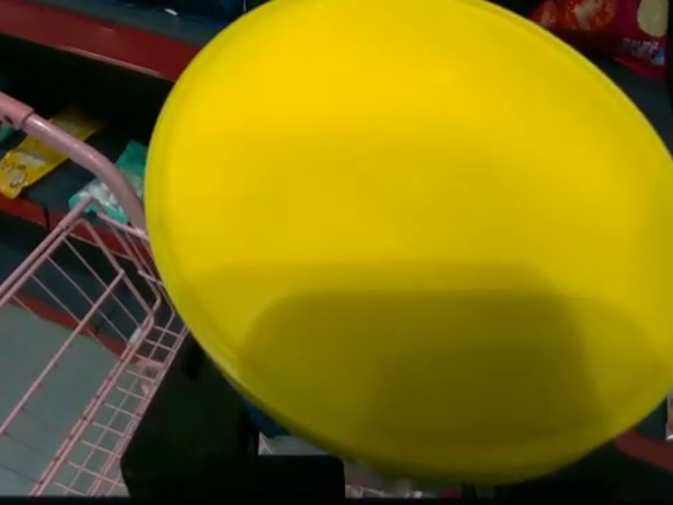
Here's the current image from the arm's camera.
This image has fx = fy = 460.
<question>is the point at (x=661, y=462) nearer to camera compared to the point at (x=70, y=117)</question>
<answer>yes</answer>
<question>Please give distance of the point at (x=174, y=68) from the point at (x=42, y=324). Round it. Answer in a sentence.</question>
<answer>It's about 41 inches.</answer>
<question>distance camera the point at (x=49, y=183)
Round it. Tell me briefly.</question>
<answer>33 inches.</answer>
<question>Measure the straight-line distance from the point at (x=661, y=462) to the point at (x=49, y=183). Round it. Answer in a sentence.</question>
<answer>The distance is about 44 inches.</answer>
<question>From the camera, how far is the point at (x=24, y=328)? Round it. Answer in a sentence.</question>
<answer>Its depth is about 47 inches.</answer>
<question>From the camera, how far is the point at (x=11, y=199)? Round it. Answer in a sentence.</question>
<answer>That's 33 inches.</answer>
